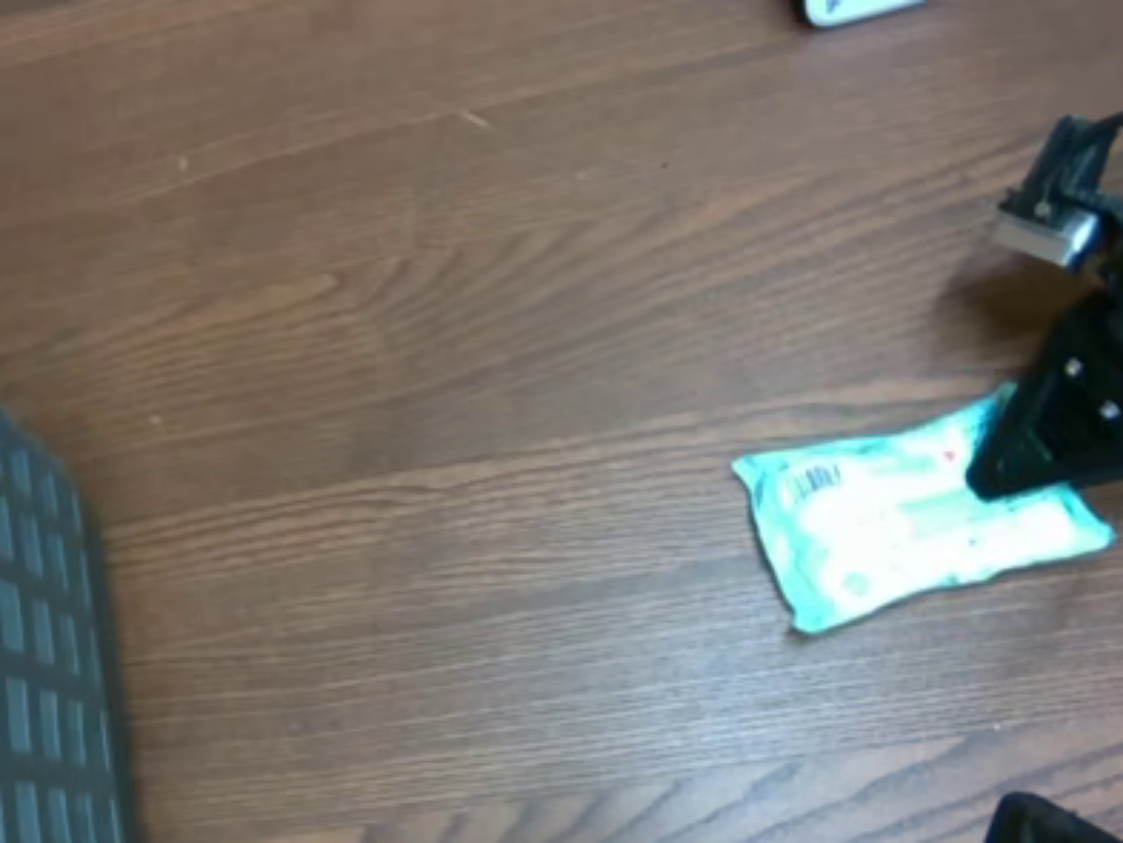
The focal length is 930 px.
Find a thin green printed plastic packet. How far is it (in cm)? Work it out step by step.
Position in the image: (878, 530)
Edge pixels: (903, 431), (948, 585)
Apparent size = √((948 - 903)² + (585 - 431)²) = 160 px
Actual size ≈ 7.1 cm
Distance = focal length · actual size / apparent size = 930 · 7.1 / 160 = 41.3 cm
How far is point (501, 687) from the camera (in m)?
0.414
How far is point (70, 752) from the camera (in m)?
0.347
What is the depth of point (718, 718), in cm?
39.6
